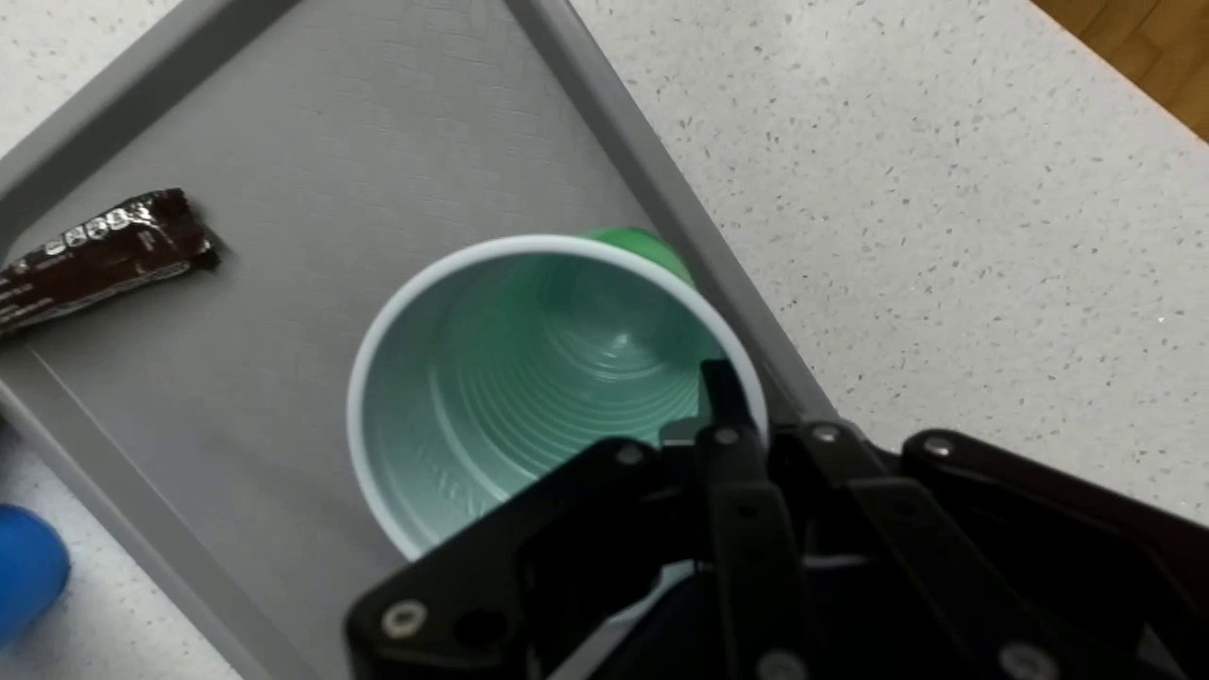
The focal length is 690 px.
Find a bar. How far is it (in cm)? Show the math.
Location: (103, 250)
Edges: (86, 221), (112, 297)
Size in the image = √((112 − 86)² + (297 − 221)²) = 80 px
Real size ≈ 3.1 cm
Distance = focal length × real size ÷ size in the image = 690 × 3.1 ÷ 80 = 26.7 cm
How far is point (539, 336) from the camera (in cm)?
23.1
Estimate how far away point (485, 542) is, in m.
0.098
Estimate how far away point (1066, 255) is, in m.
0.286
